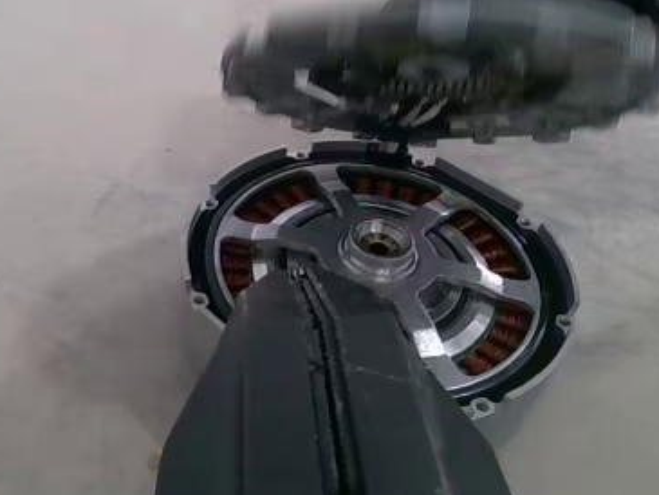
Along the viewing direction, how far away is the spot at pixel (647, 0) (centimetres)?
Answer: 17.9 centimetres.
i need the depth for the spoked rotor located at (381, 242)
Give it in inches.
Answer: 6.4 inches.
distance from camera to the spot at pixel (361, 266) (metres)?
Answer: 0.157 metres.
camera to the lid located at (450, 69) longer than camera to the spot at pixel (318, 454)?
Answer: Yep.
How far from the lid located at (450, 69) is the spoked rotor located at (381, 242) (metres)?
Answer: 0.040 metres.
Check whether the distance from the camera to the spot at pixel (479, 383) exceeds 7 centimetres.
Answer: Yep.
